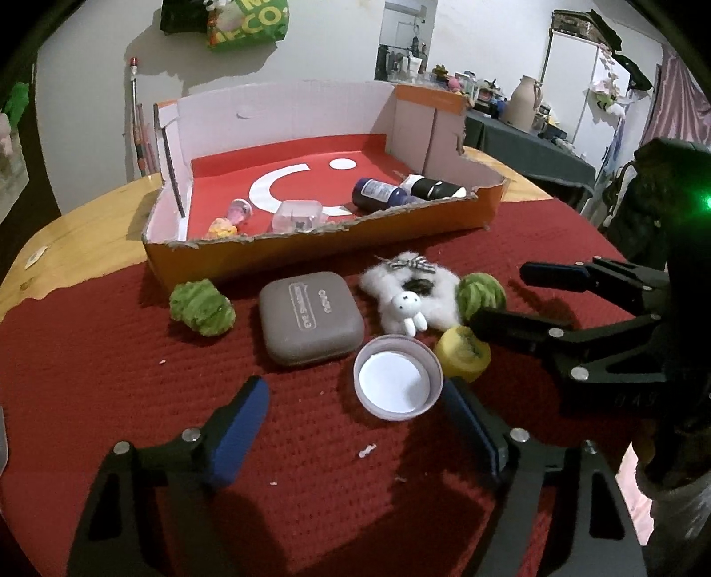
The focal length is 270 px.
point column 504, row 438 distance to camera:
3 in
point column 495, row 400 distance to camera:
5 in
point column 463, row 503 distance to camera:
4 in
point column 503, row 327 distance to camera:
5 in
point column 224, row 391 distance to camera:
5 in
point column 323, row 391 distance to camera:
5 in
